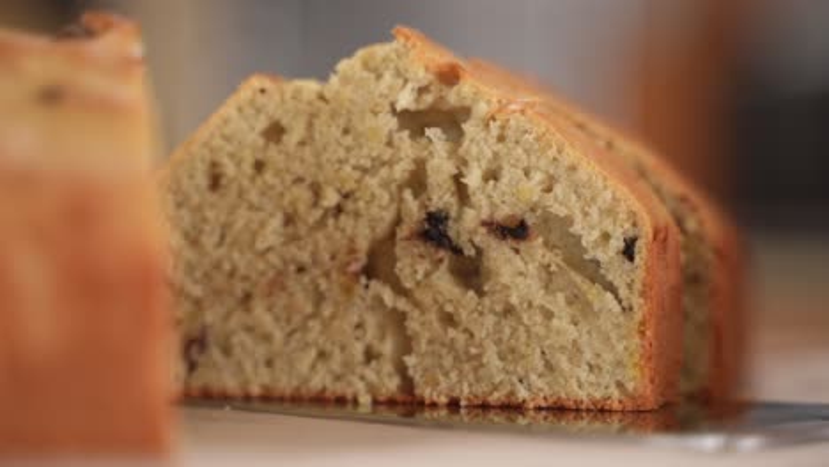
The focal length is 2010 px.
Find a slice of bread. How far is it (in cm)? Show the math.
Location: (417, 244)
Edges: (165, 202), (679, 290)
Size in the image = √((679 - 165)² + (290 - 202)²) = 521 px
True size ≈ 10.2 cm
Distance = focal length × true size / size in the image = 2010 × 10.2 / 521 = 39.4 cm
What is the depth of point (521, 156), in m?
0.384
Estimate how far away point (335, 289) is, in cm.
39.8
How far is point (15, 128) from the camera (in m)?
0.302
